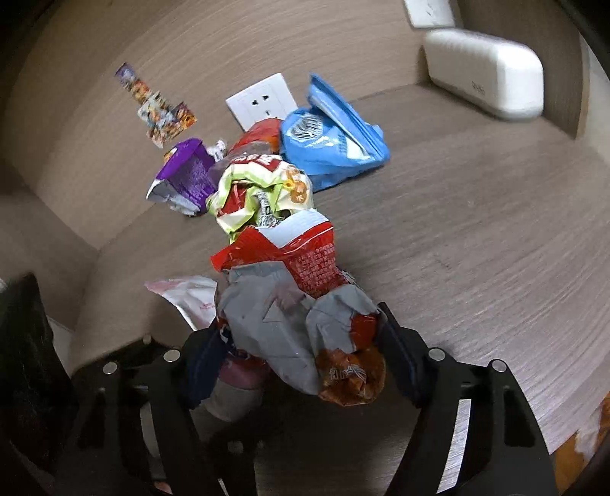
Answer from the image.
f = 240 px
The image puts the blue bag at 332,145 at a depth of 15.5 centimetres.
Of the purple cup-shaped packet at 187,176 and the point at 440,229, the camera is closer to the point at 440,229.
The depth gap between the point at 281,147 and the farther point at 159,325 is 2.6 centimetres.
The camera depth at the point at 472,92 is 17.6 centimetres.
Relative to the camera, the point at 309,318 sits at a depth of 8.8 centimetres.
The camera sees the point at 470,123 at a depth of 17.9 centimetres.
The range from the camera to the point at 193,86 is 24.2 centimetres.
